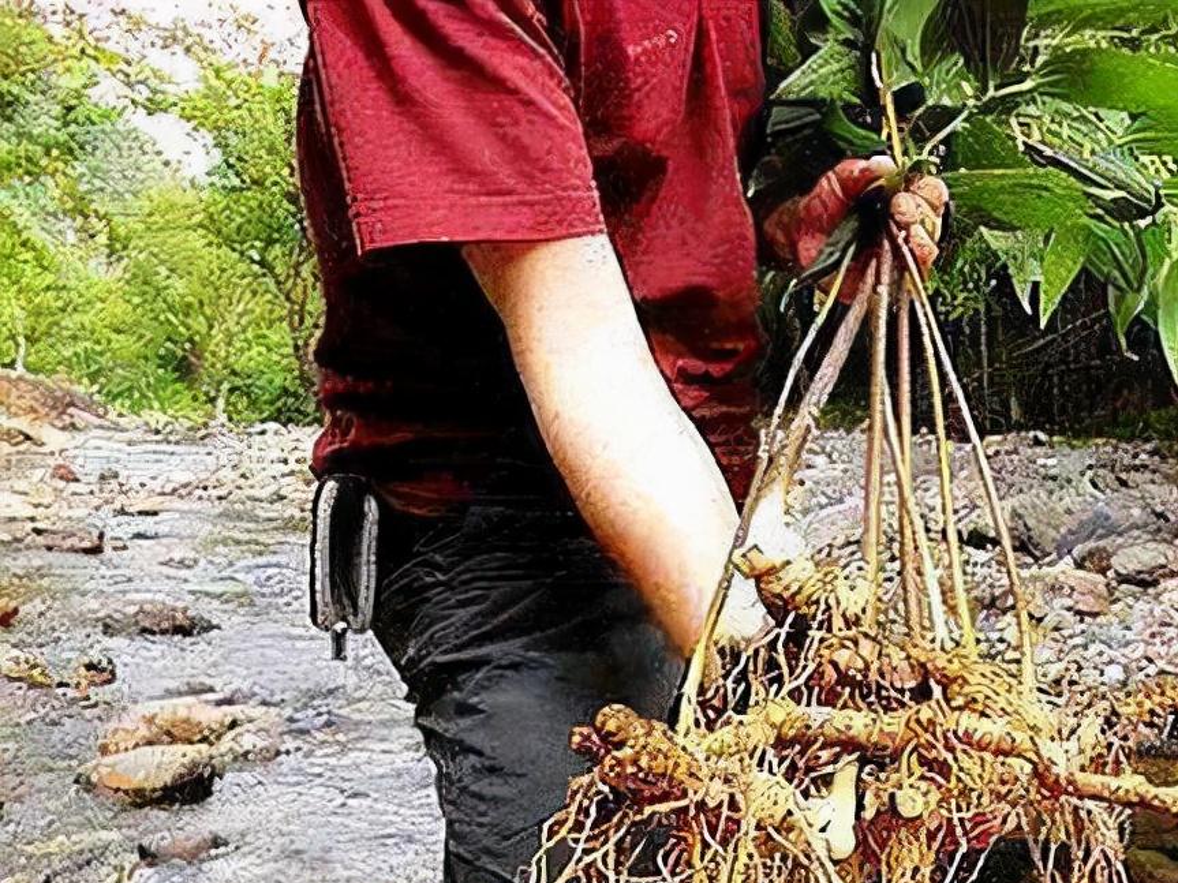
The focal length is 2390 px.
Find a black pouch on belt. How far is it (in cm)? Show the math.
Pixel: (343, 558)
Edges: (339, 659), (347, 475)
Size in the image = sqrt((347 - 339)**2 + (659 - 475)**2) = 184 px
Actual size ~ 12.1 cm
Depth = focal length * actual size / size in the image = 2390 * 12.1 / 184 = 157.2 cm
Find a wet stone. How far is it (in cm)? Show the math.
Pixel: (154, 774)
Edges: (85, 778), (217, 773)
Size in the image = sqrt((217 - 85)**2 + (778 - 773)**2) = 132 px
Actual size ~ 18.5 cm
Depth = focal length * actual size / size in the image = 2390 * 18.5 / 132 = 335.0 cm
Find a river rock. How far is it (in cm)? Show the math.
Pixel: (179, 724)
Edges: (98, 740), (272, 711)
Size in the image = sqrt((272 - 98)**2 + (740 - 711)**2) = 176 px
Actual size ~ 27.3 cm
Depth = focal length * actual size / size in the image = 2390 * 27.3 / 176 = 370.7 cm
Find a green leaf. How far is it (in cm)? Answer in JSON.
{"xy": [1159, 104], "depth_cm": 139.4}
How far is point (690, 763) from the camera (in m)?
1.226
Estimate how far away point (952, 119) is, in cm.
146.2
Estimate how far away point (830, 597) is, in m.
1.317
